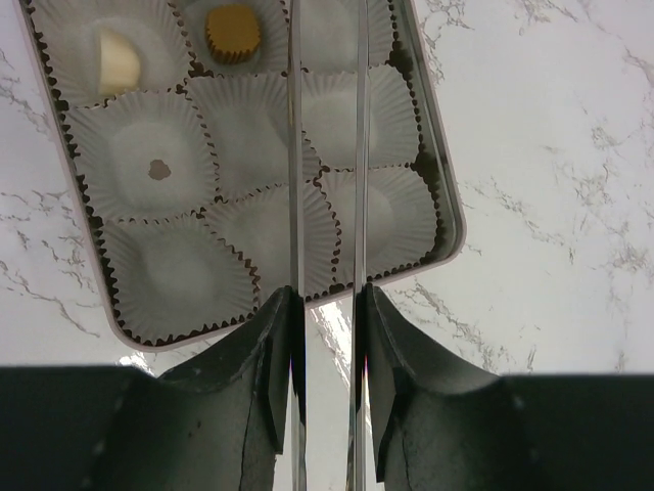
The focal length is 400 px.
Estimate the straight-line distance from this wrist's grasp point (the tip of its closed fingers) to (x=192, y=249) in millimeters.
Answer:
87

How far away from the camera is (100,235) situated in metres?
0.181

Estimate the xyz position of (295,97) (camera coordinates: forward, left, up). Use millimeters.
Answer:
(219, 20, 82)

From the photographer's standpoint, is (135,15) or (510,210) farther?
(510,210)

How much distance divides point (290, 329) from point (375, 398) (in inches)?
1.33

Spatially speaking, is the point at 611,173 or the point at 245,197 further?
the point at 611,173

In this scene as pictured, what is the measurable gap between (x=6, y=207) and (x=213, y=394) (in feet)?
0.731

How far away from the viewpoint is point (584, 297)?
316 mm

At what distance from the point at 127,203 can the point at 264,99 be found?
8.9cm

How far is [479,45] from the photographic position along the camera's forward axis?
0.951ft

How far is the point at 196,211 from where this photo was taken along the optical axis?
202 millimetres

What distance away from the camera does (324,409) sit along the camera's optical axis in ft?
0.828

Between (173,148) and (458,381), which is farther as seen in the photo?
(173,148)

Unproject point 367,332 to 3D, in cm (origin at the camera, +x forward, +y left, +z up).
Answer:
(13.5, -1.2, -2.9)

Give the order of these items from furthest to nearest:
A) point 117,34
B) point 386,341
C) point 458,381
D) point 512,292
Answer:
point 512,292 → point 117,34 → point 386,341 → point 458,381

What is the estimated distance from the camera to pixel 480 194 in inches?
11.35

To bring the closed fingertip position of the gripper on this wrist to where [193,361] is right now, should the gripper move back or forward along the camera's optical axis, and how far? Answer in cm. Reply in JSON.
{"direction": "back", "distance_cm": 6.7}

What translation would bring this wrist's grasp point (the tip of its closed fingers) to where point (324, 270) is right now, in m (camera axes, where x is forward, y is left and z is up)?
(0.066, 0.003, 0.006)

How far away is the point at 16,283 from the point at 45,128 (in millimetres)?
83

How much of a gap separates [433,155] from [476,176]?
7.4cm

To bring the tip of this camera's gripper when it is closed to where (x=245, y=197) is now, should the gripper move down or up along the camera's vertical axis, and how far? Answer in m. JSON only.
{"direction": "up", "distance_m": 0.044}

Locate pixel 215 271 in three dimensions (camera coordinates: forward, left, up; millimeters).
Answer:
(203, 60, -12)

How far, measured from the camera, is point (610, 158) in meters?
0.326

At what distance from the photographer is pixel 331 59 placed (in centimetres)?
23.0

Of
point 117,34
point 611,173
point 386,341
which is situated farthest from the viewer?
point 611,173

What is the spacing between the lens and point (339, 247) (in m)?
0.219

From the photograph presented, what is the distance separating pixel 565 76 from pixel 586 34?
0.140 ft
